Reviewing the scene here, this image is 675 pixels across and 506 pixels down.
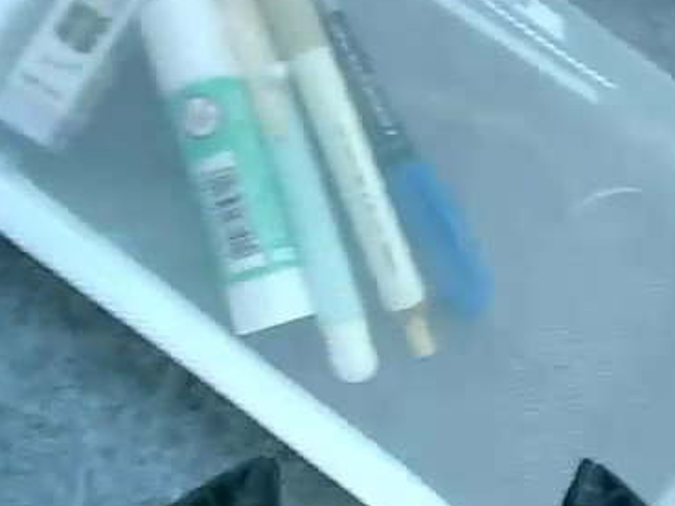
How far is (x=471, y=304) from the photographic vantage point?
215mm

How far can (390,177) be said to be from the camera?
21.8cm

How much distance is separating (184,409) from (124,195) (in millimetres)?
58

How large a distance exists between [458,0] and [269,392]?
0.113m

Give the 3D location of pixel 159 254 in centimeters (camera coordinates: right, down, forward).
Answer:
(-4.7, 0.1, 21.7)

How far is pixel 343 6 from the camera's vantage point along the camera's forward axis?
0.732 ft

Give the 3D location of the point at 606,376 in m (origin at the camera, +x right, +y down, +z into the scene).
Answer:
(0.070, 0.032, 0.213)

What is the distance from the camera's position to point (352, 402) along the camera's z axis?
213mm

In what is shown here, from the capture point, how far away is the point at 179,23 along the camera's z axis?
0.730ft

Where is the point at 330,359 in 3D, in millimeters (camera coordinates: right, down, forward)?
(-2, 28, 214)

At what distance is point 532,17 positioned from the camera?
0.731ft

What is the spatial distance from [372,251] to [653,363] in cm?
7.9

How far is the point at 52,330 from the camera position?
21.8 cm

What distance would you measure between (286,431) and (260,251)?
4.7cm

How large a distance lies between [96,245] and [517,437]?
4.71 inches

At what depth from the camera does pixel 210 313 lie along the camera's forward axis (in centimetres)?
21.6

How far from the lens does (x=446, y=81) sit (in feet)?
0.725

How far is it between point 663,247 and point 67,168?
0.156 metres
